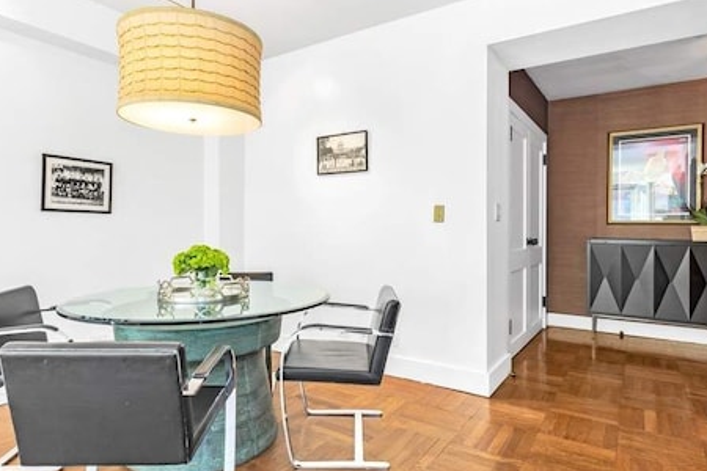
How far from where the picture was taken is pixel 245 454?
2144 millimetres

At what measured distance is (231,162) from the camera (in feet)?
13.5

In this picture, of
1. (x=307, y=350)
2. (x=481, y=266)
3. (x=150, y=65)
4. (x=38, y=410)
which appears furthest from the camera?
(x=481, y=266)

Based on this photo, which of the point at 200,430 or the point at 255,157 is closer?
the point at 200,430

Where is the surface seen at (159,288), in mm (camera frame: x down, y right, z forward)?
(258, -958, 2271)

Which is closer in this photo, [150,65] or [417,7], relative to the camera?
[150,65]

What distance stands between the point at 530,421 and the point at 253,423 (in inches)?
60.9

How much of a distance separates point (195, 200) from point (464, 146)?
7.61 feet

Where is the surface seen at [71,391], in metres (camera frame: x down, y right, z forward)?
(0.44, -0.80, 1.30)

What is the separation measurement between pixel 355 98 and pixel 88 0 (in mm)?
1939

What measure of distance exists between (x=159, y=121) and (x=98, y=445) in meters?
1.37

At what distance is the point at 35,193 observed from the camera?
9.76ft

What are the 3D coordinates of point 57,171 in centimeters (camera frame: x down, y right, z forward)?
(-43, -200, 307)

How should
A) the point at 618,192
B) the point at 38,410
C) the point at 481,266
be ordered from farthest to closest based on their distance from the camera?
the point at 618,192 → the point at 481,266 → the point at 38,410

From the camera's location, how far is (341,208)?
145 inches

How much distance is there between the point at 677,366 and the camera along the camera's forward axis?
3725 mm

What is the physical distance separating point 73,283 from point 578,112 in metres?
4.94

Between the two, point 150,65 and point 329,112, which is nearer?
point 150,65

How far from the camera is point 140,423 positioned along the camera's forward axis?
134cm

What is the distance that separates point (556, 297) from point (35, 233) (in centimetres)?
480

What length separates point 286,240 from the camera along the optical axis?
13.0 ft

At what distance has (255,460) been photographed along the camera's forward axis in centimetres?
216

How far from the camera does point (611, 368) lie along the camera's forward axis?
3681 millimetres
